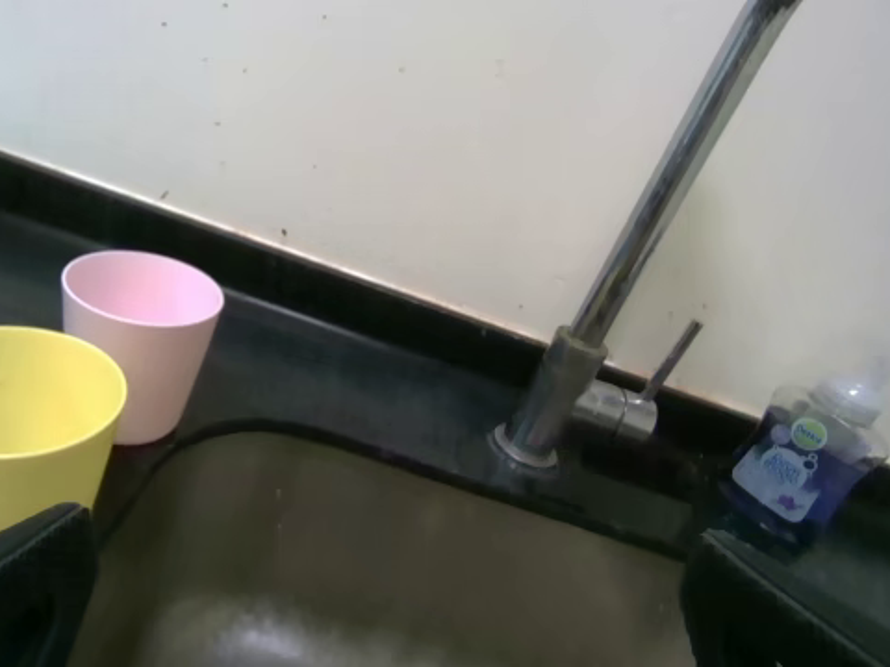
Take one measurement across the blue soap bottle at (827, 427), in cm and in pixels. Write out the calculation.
Physical size ≈ 14.9 cm
Endpoints: (750, 517), (886, 361)
Size in the image = √((886 - 750)² + (517 - 361)²) = 207 px
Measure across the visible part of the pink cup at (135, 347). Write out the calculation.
Physical size ≈ 7.0 cm
Endpoints: (63, 322), (199, 370)
Size in the image = √((199 - 63)² + (370 - 322)²) = 144 px
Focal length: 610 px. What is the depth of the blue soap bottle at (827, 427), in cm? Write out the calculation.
Distance from the camera = focal length × physical size / size in the image = 610 × 14.9 / 207 = 43.9 cm
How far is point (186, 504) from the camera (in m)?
0.334
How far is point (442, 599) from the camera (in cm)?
33.1
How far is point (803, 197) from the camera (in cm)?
45.0
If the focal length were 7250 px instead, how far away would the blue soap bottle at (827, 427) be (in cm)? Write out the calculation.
Distance from the camera = focal length × physical size / size in the image = 7250 × 14.9 / 207 = 521.9 cm
